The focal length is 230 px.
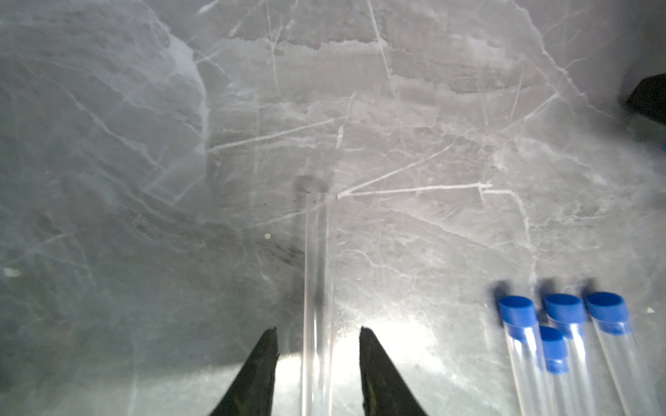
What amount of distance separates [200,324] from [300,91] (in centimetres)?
11.4

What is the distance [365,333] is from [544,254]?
5.08 inches

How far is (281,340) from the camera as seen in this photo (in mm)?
114

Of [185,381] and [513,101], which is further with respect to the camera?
[513,101]

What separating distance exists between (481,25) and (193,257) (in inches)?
7.60

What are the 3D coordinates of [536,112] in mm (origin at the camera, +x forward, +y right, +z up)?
(138, 127, 53)

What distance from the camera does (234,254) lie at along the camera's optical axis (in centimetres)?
11.0

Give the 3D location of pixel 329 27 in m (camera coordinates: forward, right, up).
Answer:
(0.118, 0.004, 0.086)

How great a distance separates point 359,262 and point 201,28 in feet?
0.424

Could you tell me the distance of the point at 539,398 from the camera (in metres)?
0.137

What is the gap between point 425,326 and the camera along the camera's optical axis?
0.413 feet

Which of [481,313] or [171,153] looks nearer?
[171,153]

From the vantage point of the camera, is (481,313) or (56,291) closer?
(56,291)

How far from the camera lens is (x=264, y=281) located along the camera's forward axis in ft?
0.369

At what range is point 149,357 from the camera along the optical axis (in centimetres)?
10.4

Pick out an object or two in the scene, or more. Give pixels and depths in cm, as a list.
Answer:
- table [432, 216]: 12.7 cm
- capped tube [524, 367]: 13.6 cm

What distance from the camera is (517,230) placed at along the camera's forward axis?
13.5cm

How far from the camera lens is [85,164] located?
0.330ft
